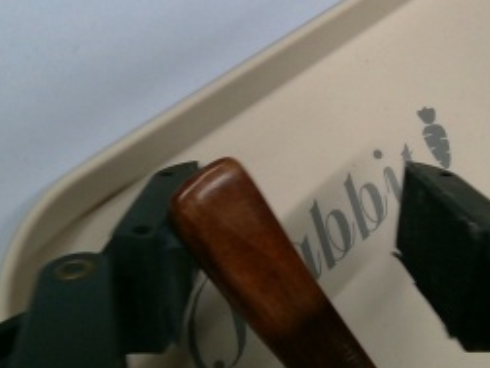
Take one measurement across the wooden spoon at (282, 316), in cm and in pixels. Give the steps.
True span ≈ 1.5 cm
Opposite edges: (257, 333), (321, 290)
Span in the image = √((321 − 257)² + (333 − 290)²) = 77 px
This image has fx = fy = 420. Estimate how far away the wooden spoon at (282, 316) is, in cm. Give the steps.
Distance = focal length × true span / span in the image = 420 × 1.5 / 77 = 8.2 cm
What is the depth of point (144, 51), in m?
0.119
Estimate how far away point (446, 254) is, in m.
0.079
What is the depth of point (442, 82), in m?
0.136
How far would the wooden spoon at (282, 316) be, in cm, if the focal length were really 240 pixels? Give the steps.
Distance = focal length × true span / span in the image = 240 × 1.5 / 77 = 4.7 cm
